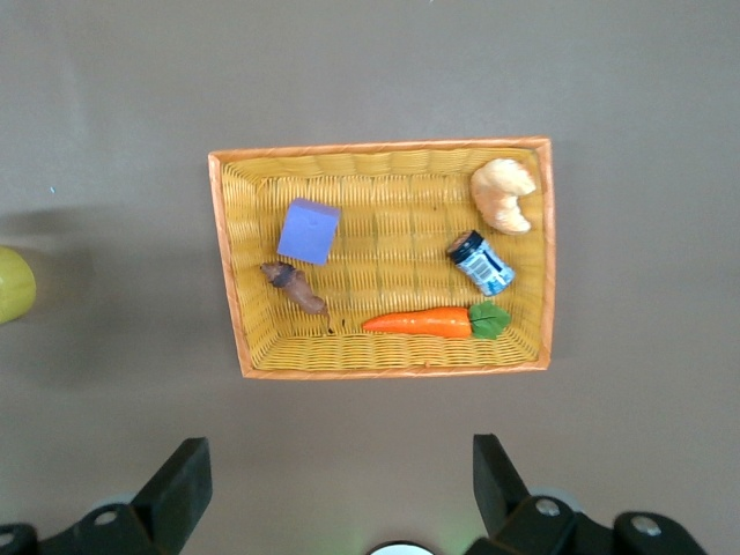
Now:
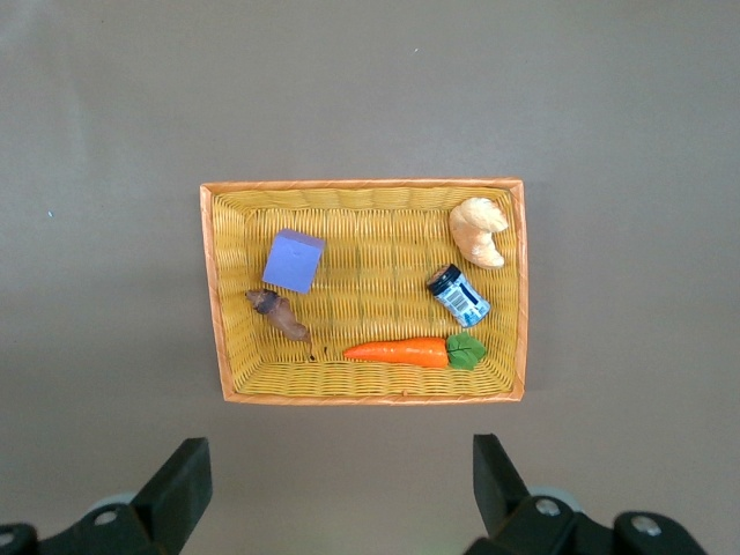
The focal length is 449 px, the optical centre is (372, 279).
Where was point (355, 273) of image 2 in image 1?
[372, 242]
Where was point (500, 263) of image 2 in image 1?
[525, 227]
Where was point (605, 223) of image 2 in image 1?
[635, 183]
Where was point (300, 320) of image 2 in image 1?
[316, 293]
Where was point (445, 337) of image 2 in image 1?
[467, 306]
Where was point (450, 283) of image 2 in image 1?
[472, 251]
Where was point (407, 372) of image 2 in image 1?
[429, 343]
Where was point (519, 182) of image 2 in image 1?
[546, 141]
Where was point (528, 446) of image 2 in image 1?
[553, 415]
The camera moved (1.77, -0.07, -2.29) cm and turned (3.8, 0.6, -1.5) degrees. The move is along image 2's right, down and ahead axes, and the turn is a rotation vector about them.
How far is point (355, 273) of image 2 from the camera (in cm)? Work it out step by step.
Match in image 1: (372, 242)
Lens distortion: small
Without the rotation = (372, 242) rotated by (-3.8, -0.6, 1.5) degrees = (368, 272)
Shift in x = 368 − 355 = 13 px
Pixels from centre = 368 − 372 = -4 px
Depth = (focal length × move right − pixels from centre × move ahead) / shift = (449 × 1.77 − (-4) × (-2.29)) / 13 = (794.73 − 9.16) / 13 = 785.57 / 13 = 60.4 cm
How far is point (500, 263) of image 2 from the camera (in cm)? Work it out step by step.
Match in image 1: (525, 227)
Lens distortion: small
Without the rotation = (525, 227) rotated by (-3.8, -0.6, 1.5) degrees = (520, 261)
Shift in x = 520 − 500 = 20 px
Pixels from centre = 520 − 372 = 148 px
Depth = (focal length × move right − pixels from centre × move ahead) / shift = (449 × 1.77 − 148 × (-2.29)) / 20 = (794.73 − (-338.92)) / 20 = 1133.65 / 20 = 56.7 cm
